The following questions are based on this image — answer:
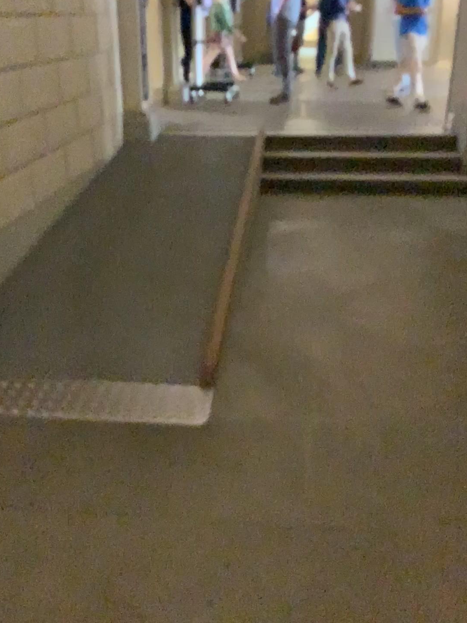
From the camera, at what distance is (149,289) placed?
11.9 feet

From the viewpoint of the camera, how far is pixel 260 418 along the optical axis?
268cm

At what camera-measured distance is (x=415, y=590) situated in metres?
1.91

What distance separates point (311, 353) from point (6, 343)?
1.42 m

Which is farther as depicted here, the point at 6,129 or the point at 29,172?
the point at 29,172

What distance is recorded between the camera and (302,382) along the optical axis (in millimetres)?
2934

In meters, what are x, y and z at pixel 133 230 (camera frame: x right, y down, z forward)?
(-0.64, -0.52, 4.32)

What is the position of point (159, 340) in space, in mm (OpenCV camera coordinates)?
(-346, 136, 3162)

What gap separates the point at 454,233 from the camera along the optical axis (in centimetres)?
487

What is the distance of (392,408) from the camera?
2.76m

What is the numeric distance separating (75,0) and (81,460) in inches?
145

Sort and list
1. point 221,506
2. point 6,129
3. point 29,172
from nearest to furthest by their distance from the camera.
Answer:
1. point 221,506
2. point 6,129
3. point 29,172

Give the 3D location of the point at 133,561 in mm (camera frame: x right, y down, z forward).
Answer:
(-290, 721, 1991)

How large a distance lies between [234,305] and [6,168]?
4.90 ft

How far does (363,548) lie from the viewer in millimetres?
2053

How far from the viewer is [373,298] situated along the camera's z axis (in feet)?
12.4

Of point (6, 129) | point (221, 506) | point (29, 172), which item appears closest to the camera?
point (221, 506)

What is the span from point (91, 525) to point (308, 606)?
0.71 meters

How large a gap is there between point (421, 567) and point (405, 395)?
37.8 inches

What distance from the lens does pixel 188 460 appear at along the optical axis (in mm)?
2433

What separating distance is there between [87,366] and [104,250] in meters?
1.25
